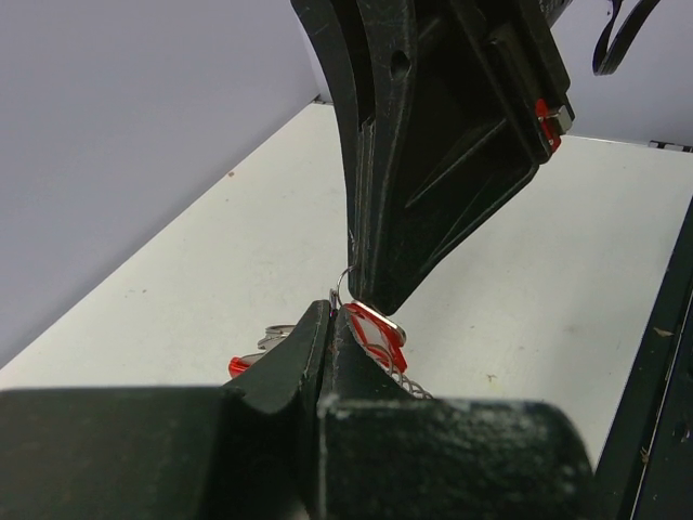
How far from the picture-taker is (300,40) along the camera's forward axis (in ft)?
2.923

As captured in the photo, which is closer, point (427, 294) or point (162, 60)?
point (427, 294)

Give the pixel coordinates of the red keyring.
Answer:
[376, 333]

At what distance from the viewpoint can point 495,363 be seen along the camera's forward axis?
1.419ft

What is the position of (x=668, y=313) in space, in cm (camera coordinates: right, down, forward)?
(32.6, 4.9, 42.3)

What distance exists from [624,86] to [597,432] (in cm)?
50.5

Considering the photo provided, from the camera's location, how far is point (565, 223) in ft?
1.745

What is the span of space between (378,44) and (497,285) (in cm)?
41.1

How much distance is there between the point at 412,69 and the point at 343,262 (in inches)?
18.18

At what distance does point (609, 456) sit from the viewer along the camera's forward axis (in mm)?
353

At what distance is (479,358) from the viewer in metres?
0.441

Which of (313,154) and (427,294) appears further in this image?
(313,154)

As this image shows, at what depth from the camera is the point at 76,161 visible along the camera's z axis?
0.623 m

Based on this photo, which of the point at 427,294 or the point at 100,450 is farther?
the point at 427,294

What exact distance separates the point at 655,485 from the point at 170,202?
0.763 meters

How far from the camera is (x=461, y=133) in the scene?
0.147m

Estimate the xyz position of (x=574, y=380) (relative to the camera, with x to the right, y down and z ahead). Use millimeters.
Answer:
(219, 110, 401)

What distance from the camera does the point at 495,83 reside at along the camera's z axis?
0.140 meters
